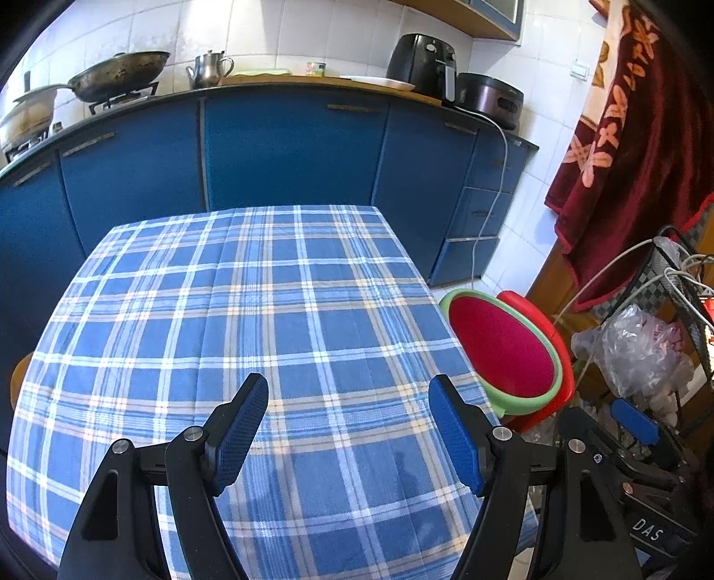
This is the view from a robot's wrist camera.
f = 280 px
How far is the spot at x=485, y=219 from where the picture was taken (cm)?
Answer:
107.3 centimetres
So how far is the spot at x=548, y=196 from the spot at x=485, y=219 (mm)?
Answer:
324 millimetres
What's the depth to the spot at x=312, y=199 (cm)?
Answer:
69.6 centimetres
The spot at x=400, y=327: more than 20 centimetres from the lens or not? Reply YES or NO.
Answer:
YES
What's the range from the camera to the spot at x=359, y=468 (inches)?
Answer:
7.3 inches
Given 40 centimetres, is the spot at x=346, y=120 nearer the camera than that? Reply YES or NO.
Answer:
NO
